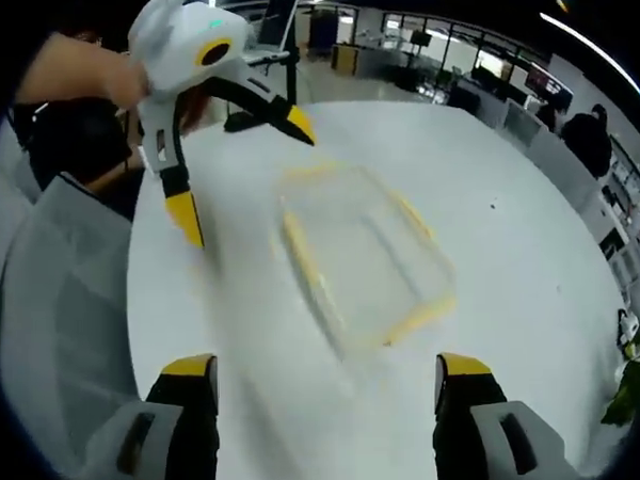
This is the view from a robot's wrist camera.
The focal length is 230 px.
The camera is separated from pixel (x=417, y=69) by 3325 millimetres.
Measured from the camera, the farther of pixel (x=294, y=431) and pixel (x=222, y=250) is pixel (x=222, y=250).
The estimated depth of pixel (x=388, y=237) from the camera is 271 millimetres.
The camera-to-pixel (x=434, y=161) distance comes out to 399 millimetres.
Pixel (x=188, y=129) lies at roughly 177 millimetres from the camera.
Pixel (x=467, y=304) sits 216 millimetres from the camera.
